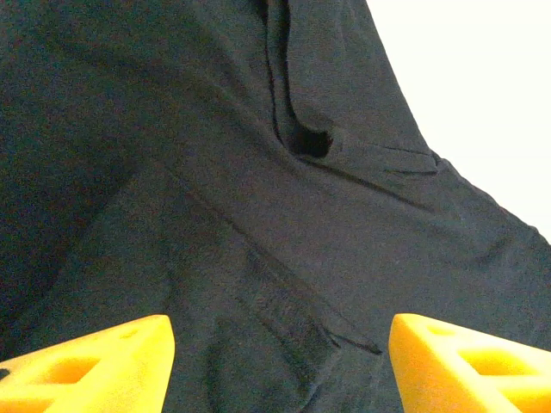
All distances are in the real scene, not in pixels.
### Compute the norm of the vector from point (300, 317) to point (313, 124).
10.7 cm

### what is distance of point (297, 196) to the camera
18.3 cm

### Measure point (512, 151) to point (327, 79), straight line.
28.1 cm

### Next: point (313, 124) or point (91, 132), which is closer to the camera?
Point (91, 132)

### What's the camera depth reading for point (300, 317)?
17.8 cm

